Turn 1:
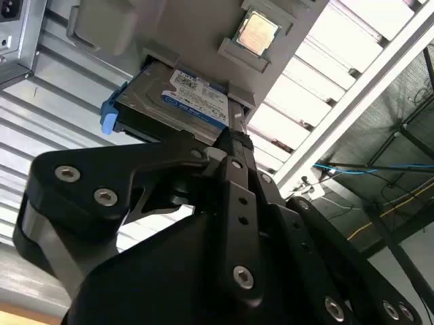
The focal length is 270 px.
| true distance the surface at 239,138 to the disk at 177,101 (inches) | 3.1 |
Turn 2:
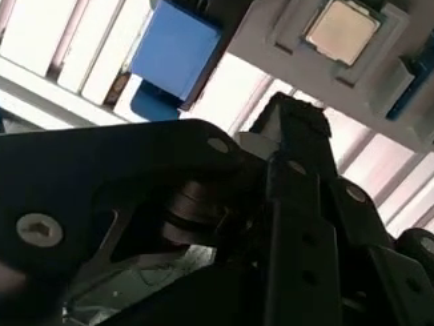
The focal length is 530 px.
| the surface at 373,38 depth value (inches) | 11.8 |
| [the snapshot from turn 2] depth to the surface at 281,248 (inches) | 3.4 |
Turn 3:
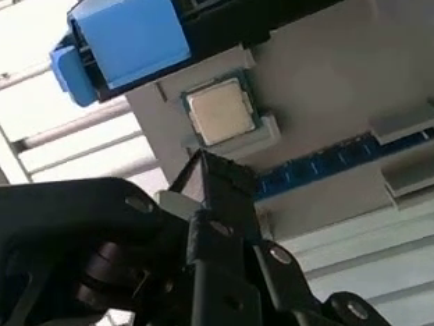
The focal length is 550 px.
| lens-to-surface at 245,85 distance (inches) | 12.3 |
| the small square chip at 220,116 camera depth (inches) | 12.5 |
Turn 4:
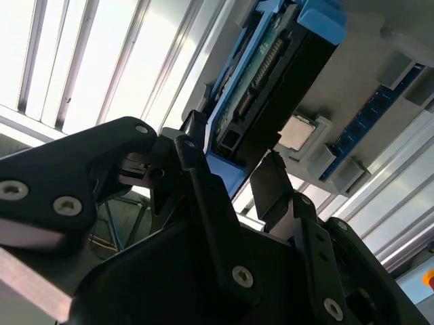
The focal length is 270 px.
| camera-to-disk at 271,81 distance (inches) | 4.3 |
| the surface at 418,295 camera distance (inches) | 14.3 |
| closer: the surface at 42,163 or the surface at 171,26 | surface at 42,163 |
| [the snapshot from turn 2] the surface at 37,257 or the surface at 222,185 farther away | surface at 222,185 |
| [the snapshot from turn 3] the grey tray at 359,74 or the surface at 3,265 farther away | grey tray at 359,74 |
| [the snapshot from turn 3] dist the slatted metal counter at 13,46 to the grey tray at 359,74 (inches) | 7.7 |
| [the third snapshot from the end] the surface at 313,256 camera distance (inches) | 3.5 |
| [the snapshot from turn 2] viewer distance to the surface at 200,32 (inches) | 6.4 |
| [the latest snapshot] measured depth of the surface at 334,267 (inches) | 3.2 |
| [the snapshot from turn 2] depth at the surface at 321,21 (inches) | 11.6 |
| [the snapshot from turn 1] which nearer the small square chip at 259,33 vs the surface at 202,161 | surface at 202,161 |
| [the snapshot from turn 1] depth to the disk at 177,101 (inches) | 8.2 |
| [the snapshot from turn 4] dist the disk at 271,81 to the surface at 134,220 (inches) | 57.2 |
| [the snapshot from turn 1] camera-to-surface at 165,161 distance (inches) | 3.9 |
